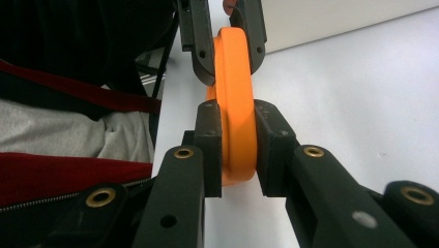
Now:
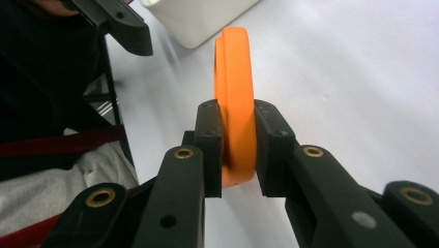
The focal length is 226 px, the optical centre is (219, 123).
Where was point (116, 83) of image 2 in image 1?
[170, 60]
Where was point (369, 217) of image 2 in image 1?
on the gripper
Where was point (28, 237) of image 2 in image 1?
[37, 166]
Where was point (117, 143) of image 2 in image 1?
[147, 114]
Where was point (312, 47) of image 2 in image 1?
[386, 96]
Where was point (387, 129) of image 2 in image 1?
out of view
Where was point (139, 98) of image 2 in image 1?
[186, 81]
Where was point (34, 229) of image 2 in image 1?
[45, 162]
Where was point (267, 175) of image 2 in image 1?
on the gripper
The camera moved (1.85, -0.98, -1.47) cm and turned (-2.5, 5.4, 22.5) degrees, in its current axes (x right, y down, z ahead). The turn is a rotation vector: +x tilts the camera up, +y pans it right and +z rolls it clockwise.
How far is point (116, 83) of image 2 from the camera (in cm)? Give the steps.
Same point in image 1: (170, 60)
Lens distortion: small
Corrected for the turn = (170, 60) rotated by (2.5, -5.4, -22.5) degrees = (124, 76)
Parallax in x = 124 - 116 = 8 px, too small to triangulate
Depth by eye ≈ 39.3 cm
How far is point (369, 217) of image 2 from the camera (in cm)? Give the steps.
Same point in image 1: it moves with the camera, so can't triangulate
Depth by eye ≈ 4.6 cm
